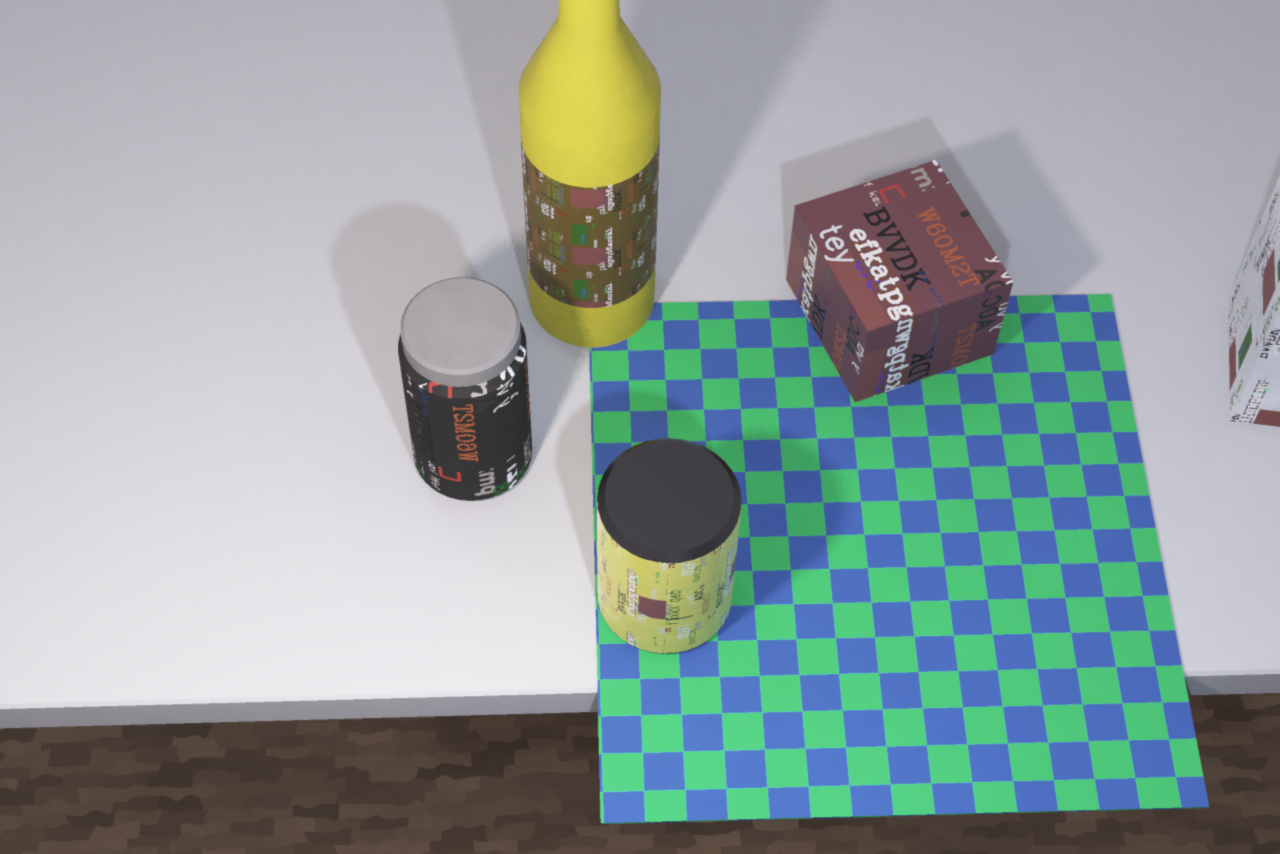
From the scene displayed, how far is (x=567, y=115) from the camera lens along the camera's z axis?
1092mm

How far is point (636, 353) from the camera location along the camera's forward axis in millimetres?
1253

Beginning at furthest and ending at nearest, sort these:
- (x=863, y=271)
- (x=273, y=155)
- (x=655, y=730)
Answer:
(x=273, y=155), (x=863, y=271), (x=655, y=730)

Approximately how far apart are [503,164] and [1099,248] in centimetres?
37.6

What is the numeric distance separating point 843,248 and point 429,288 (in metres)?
0.246

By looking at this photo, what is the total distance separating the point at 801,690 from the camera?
113.5cm

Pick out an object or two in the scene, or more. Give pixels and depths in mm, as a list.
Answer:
- jar (466, 388): 1102 mm
- can (667, 544): 1057 mm

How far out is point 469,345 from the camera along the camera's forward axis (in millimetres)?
1097

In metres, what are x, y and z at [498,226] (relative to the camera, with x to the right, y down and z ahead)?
(-0.088, -0.124, 1.306)

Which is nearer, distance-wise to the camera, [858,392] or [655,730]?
[655,730]

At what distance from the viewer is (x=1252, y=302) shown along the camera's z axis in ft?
3.981

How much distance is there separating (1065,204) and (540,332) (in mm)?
342

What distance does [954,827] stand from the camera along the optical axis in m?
2.069

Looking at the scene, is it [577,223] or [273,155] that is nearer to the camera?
[577,223]

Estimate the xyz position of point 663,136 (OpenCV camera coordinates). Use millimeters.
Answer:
(15, -186, 1347)

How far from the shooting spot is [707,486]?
1.075 m

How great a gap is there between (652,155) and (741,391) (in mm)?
170

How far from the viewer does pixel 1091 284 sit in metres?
1.288
